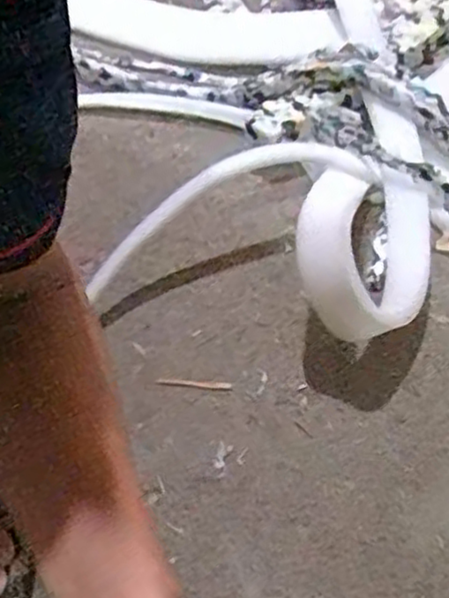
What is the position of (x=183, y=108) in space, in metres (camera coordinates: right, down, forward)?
(-0.038, -0.188, 0.764)

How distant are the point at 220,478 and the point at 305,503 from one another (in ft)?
0.20

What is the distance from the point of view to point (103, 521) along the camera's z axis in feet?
0.96

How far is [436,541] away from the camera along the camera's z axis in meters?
0.42

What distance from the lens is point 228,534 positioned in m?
0.44

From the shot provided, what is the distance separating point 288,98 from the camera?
0.70 meters

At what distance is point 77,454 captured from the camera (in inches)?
12.34

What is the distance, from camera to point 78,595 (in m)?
0.29

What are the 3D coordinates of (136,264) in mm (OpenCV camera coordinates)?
(-73, -26, 626)

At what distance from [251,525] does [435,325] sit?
22.5 centimetres

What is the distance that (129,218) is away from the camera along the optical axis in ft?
2.32

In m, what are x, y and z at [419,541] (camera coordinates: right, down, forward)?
(0.126, 0.157, 0.425)

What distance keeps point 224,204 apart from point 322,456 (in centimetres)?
28.5

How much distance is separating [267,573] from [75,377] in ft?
0.61

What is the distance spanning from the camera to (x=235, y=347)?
555mm

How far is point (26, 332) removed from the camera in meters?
0.33

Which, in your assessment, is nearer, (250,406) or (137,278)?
(250,406)

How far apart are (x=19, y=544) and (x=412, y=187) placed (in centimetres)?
41.3

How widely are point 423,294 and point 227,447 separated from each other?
0.660 feet
